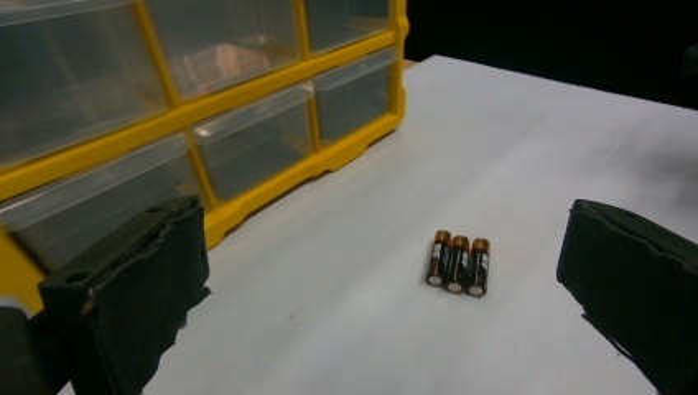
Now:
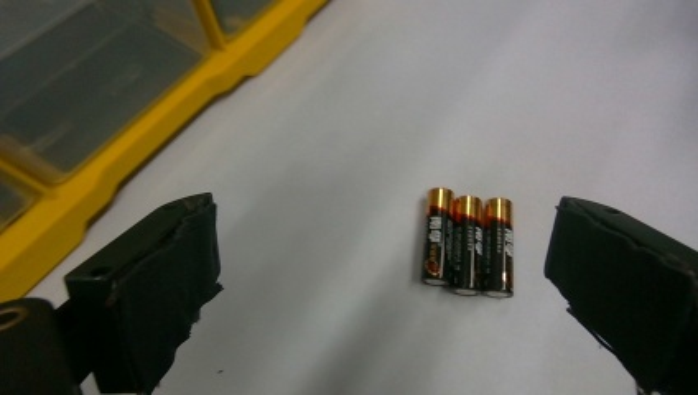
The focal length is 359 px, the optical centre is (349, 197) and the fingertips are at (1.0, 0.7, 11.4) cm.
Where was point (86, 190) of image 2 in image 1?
[230, 212]
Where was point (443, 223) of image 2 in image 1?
[442, 247]
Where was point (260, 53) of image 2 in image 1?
[338, 158]
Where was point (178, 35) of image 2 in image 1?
[293, 144]
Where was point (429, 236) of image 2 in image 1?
[433, 254]
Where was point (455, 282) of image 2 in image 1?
[447, 279]
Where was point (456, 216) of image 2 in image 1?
[452, 246]
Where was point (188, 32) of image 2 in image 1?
[300, 143]
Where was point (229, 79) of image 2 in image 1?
[319, 169]
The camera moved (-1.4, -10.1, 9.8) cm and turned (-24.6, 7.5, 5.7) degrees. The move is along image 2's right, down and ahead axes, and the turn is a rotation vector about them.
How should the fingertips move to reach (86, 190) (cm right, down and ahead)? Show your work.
Match in image 1: (230, 212)
Lens distortion: small
Without the rotation = (230, 212) rotated by (24.6, -7.5, -5.7) degrees = (157, 63)
Parallax in y = 63 - 190 = -127 px
Pixels from centre = 63 - 197 = -134 px
Depth = (focal length * move down - pixels from centre * move ahead) / parallax = (359 * (-10.1) - (-134) * 9.8) / (-127) = (-3625.9 - (-1313.2)) / (-127) = -2312.7 / (-127) = 18.2 cm
Right of the camera: about -13.5 cm
Down from the camera: about -0.4 cm
From the fingertips = (right, down, depth) - fingertips = (-13.5, -0.4, 18.2) - (1.0, 0.7, 11.4) = (-14.5, -1.1, 6.8) cm
Between the fingers? no
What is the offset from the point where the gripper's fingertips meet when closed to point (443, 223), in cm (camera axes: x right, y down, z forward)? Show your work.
Match in image 1: (442, 247)
Lens distortion: small
Without the rotation = (442, 247) rotated by (24.6, -7.5, -5.7) degrees = (392, 83)
Parallax in y = 83 - 223 = -140 px
Pixels from centre = 83 - 197 = -114 px
Depth = (focal length * move down - pixels from centre * move ahead) / parallax = (359 * (-10.1) - (-114) * 9.8) / (-140) = (-3625.9 - (-1117.2)) / (-140) = -2508.7 / (-140) = 17.9 cm
Right of the camera = (x - centre x) * depth / focal length = (443 - 349) * 17.9 / 359 = 4.7 cm
Down from the camera = (y - centre y) * depth / focal length = (223 - 197) * 17.9 / 359 = 1.3 cm
From the fingertips = (right, down, depth) - fingertips = (4.7, 1.3, 17.9) - (1.0, 0.7, 11.4) = (3.7, 0.6, 6.5) cm
Between the fingers? no
